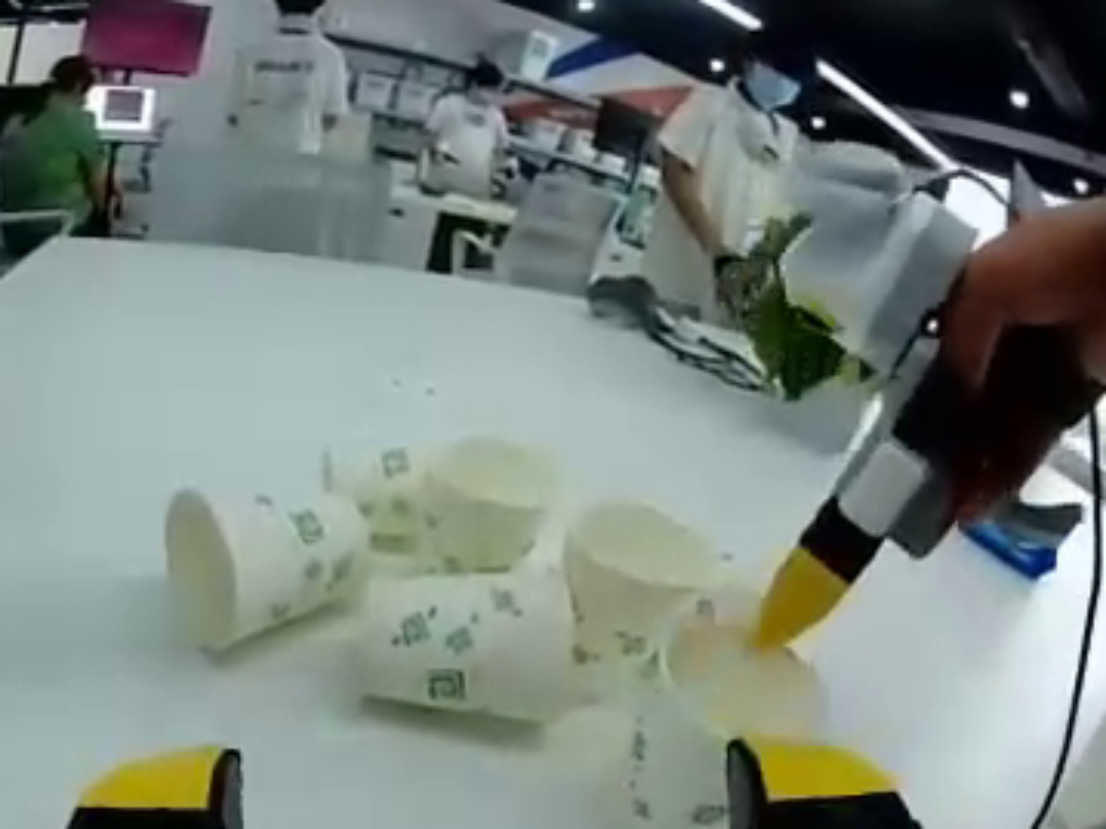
Q1. For someone facing the lens head-on, which arm, left or right, would have to reach across their body to touch the paper cup at (257, 565)?
A1. left

Q2. If the hand sits mid-frame, which side of it, left or right, has more room to spare because of the monitor at (134, 32)?
A2. right

Q3. If an editor dragged the two together until they overlapped, respecting occlusion by depth, which of the monitor at (134, 32) or the paper cup at (257, 565) would stay fully visible?
A3. the paper cup

Q4. By the rule that equal-sized things look smaller with distance, which of two equal-sized objects at these positions would seem smallest, the monitor at (134, 32) or the paper cup at (257, 565)?
A4. the monitor

